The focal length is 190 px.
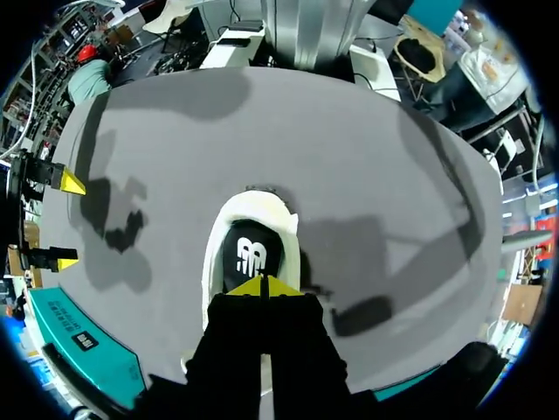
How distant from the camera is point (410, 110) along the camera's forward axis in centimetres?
27.2

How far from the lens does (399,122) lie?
0.876ft

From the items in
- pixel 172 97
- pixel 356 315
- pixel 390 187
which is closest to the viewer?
pixel 356 315

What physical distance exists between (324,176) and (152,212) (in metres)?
0.268

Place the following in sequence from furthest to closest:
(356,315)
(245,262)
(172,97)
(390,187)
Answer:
(172,97) → (390,187) → (356,315) → (245,262)

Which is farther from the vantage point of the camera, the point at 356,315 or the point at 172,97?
the point at 172,97

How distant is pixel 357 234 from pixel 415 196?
13.7 centimetres

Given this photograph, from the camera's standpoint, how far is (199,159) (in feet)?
0.846

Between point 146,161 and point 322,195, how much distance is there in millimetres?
296

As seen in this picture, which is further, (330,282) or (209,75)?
(209,75)

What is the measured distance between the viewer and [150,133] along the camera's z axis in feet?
0.876

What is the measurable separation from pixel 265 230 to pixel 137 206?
234mm

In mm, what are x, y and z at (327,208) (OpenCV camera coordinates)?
(74, -1, 247)

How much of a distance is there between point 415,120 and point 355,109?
156 millimetres

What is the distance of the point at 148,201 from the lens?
0.820ft

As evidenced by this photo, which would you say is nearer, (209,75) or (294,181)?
(294,181)

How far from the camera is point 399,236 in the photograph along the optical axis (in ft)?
0.788

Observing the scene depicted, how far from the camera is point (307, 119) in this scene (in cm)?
26.5

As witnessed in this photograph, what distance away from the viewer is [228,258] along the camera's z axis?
18.3 cm

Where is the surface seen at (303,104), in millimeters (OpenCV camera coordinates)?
(51, -174, 270)

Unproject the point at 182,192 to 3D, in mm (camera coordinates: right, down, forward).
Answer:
(-133, -24, 251)

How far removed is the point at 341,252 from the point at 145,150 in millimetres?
362

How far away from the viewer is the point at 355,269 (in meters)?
0.235
